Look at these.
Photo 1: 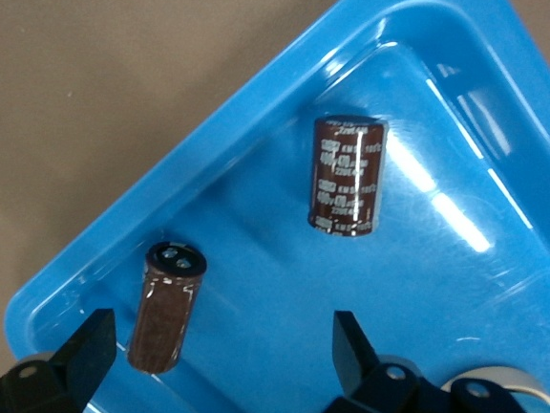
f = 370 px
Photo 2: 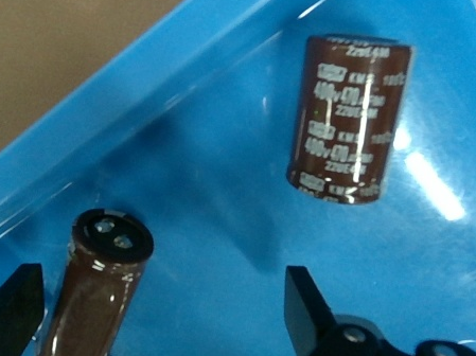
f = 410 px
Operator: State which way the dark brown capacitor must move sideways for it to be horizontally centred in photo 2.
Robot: Left.
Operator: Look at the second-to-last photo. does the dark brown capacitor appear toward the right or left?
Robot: Left.
